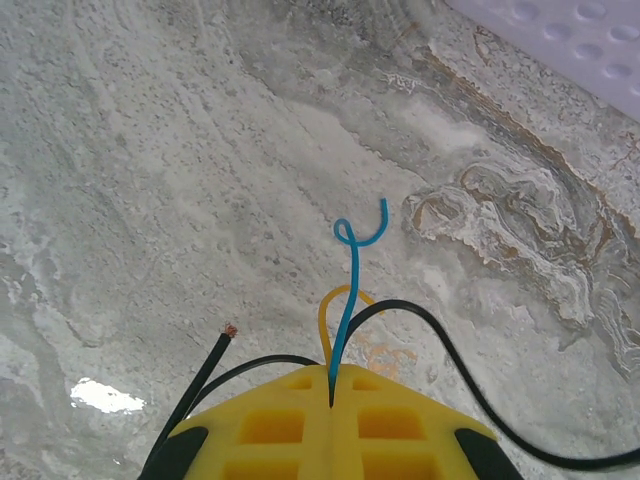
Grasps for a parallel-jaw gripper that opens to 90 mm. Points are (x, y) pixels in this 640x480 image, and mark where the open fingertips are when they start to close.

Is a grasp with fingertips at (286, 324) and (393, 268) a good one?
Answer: Yes

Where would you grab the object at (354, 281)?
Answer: [[290, 300], [388, 288]]

